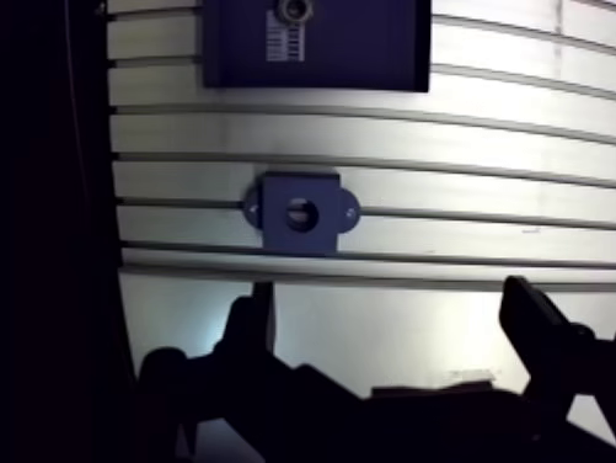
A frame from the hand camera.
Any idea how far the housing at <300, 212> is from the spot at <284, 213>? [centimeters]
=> 2.8
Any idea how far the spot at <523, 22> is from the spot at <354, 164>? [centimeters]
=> 23.2
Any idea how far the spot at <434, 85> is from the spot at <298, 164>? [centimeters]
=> 15.8
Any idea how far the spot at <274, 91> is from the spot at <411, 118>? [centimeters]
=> 13.8
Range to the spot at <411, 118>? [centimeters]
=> 45.5
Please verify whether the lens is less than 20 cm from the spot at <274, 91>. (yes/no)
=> No
